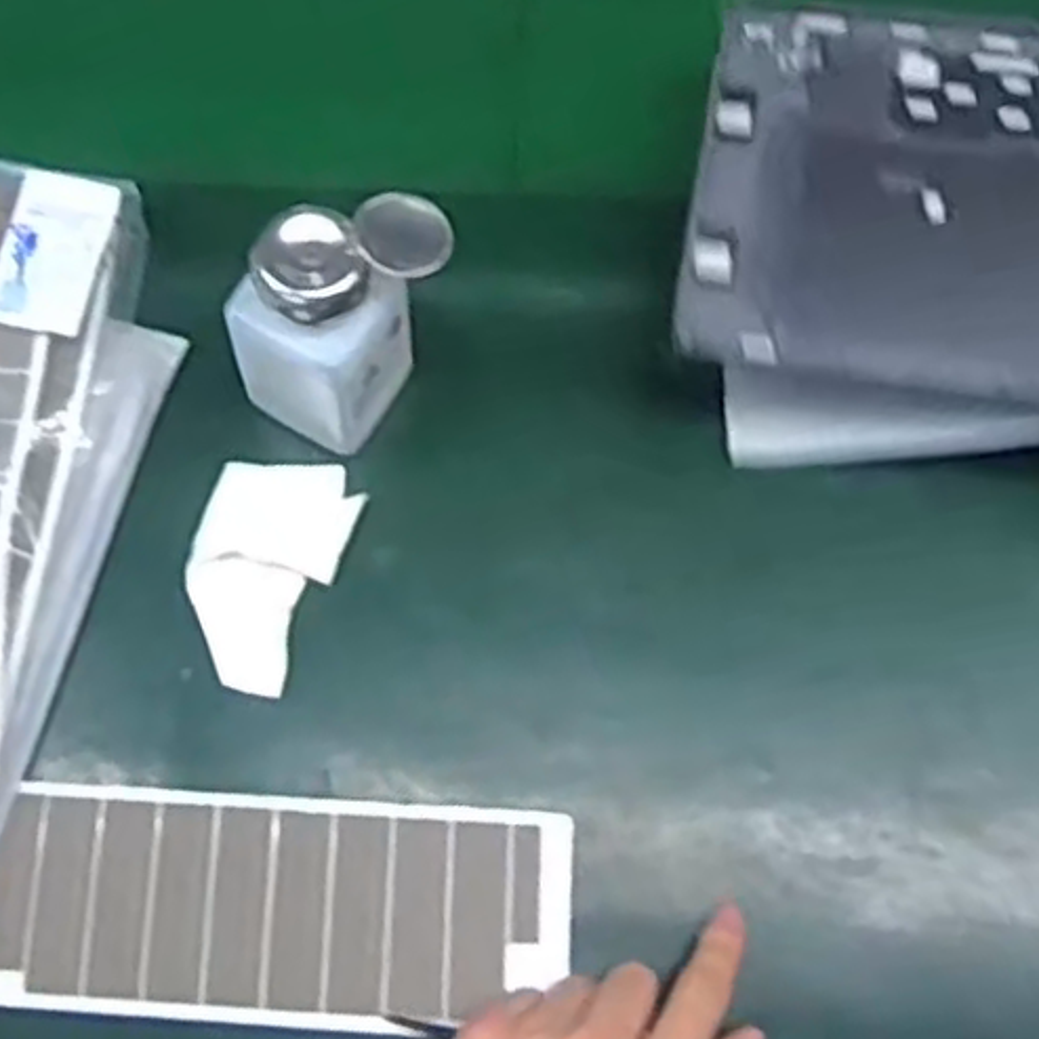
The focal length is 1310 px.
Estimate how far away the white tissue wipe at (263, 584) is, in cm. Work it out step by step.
Opposite edges: (329, 464), (234, 692)
Real span ~ 9.7 cm
Span in the image = sqrt((329 - 234)**2 + (692 - 464)**2) = 247 px
Distance from the camera = focal length * real span / span in the image = 1310 * 9.7 / 247 = 51.4 cm
